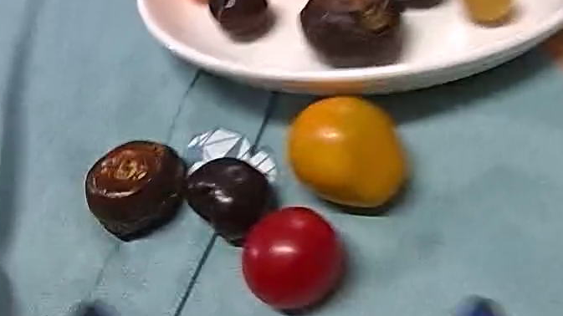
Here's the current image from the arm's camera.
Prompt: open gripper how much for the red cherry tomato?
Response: 1.2 inches

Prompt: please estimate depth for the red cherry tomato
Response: 5.9 inches

